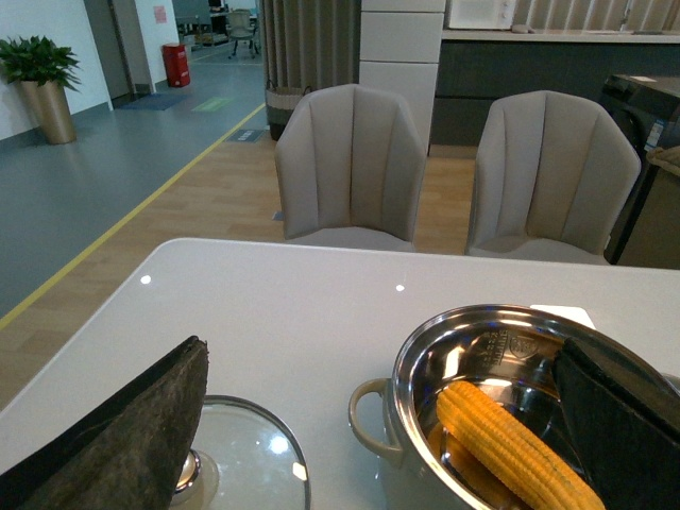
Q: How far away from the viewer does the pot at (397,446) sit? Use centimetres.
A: 32.8
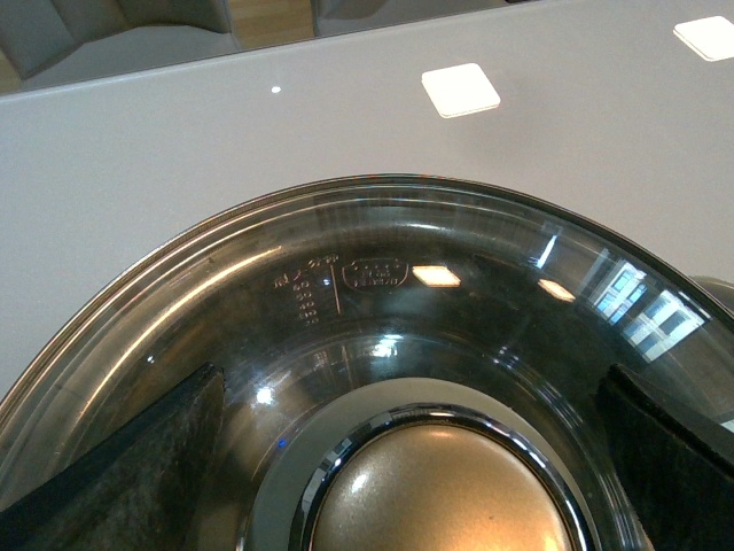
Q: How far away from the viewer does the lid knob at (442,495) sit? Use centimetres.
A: 7.1
